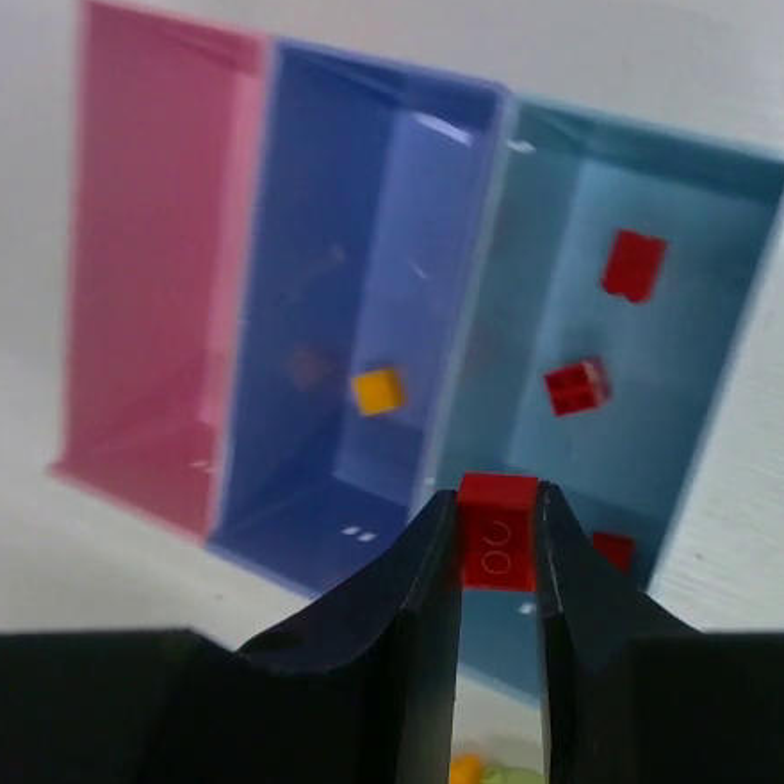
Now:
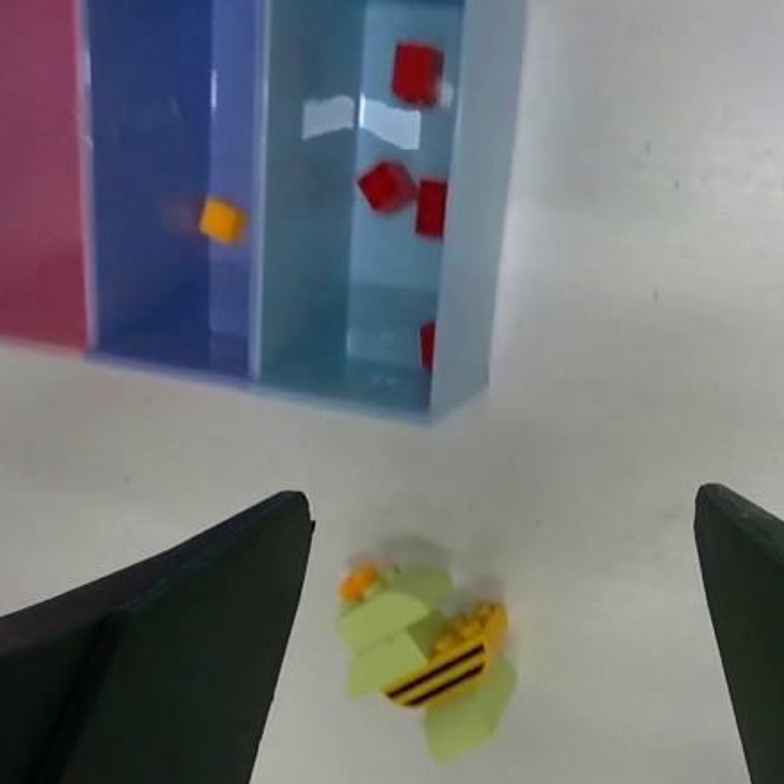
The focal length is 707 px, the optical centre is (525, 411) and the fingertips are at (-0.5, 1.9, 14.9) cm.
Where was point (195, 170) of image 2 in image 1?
[346, 314]
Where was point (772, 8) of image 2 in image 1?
out of view
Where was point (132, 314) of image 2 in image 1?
[257, 487]
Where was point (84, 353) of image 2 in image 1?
[202, 541]
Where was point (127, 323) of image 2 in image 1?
[250, 499]
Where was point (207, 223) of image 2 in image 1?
[360, 392]
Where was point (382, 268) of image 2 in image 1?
[548, 465]
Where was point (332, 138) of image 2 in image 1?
[516, 316]
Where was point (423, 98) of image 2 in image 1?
[634, 293]
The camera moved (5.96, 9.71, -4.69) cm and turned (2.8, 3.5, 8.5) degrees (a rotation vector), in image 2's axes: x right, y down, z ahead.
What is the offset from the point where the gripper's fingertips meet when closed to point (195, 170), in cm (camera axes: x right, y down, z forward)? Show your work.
Same point in image 1: (346, 314)
Lens distortion: small
With the camera's turn undone = (346, 314) rotated by (-2.8, -3.5, -8.5) degrees = (290, 378)
Parallax in y = 378 - 170 = 208 px
Pixels from centre = 378 - 411 = -33 px
Depth = (focal length * move down - pixels from centre * move ahead) / parallax = (707 * 9.71 - (-33) * (-4.69)) / 208 = (6864.97 - 154.77) / 208 = 6710.2 / 208 = 32.3 cm
Right of the camera ~ -15.2 cm
Down from the camera ~ -11.1 cm
Offset = (right, down, depth) - fingertips = (-15.2, -11.1, 32.3) - (-0.5, 1.9, 14.9) = (-14.7, -13.0, 17.4) cm
Between the fingers? no
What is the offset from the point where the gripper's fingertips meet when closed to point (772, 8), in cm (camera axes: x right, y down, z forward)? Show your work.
Same point in image 1: out of view, so can't triangulate
Depth ~ 26.3 cm
Right of the camera ~ 9.3 cm
Down from the camera ~ -15.2 cm
Offset = (right, down, depth) - fingertips = (9.3, -15.2, 26.3) - (-0.5, 1.9, 14.9) = (9.8, -17.1, 11.4) cm
Between the fingers? no
